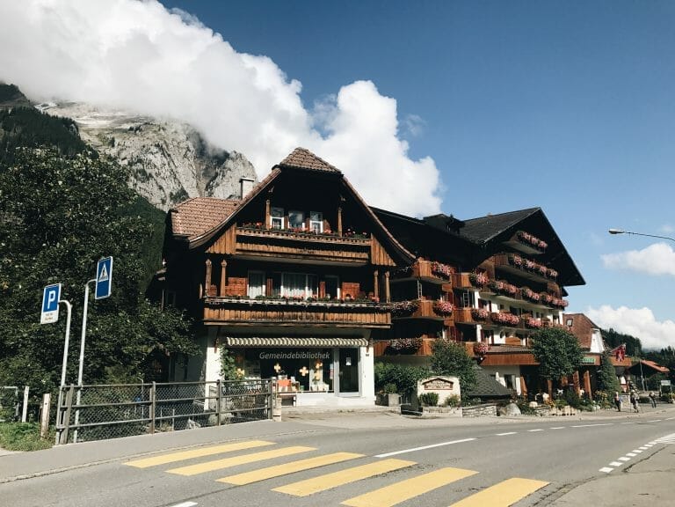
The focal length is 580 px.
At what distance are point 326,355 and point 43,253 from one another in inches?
530

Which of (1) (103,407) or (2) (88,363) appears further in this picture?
(2) (88,363)

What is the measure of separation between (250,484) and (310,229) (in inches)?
822

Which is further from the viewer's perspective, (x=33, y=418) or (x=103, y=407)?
(x=33, y=418)

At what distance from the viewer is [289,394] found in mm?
26938

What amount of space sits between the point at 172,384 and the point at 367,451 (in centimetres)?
675

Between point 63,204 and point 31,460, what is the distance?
16.8 metres

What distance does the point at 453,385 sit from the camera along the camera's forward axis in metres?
27.7

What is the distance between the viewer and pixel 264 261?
28719 mm

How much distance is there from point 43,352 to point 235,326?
7839mm

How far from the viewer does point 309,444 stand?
1404 centimetres

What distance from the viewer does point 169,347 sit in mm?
26391

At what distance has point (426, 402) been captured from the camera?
26.9 m

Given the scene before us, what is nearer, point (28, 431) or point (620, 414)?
point (28, 431)

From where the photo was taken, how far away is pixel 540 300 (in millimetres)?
53781

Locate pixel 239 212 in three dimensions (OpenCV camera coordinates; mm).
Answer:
(-4550, -1897, 27047)

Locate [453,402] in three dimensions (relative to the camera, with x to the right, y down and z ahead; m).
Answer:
(5.42, 6.93, 27.09)

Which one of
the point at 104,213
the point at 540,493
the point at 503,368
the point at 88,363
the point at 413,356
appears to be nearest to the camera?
the point at 540,493

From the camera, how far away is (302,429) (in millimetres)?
17406

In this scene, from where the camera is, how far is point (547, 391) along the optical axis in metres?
47.3

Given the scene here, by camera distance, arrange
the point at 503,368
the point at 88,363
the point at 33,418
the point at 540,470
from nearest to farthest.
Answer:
the point at 540,470
the point at 33,418
the point at 88,363
the point at 503,368

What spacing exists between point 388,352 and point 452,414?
1221cm

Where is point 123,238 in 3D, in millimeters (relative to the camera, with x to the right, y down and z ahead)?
(-9953, -674, 27094)
